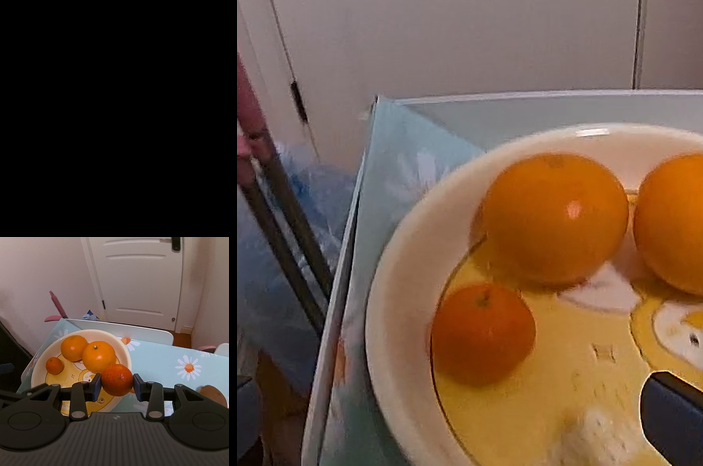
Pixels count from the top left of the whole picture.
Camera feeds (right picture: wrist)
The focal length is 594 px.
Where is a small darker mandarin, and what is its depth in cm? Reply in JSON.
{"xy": [484, 334], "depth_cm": 20.0}
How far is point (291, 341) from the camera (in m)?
0.92
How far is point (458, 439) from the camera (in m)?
0.20
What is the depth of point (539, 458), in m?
0.19
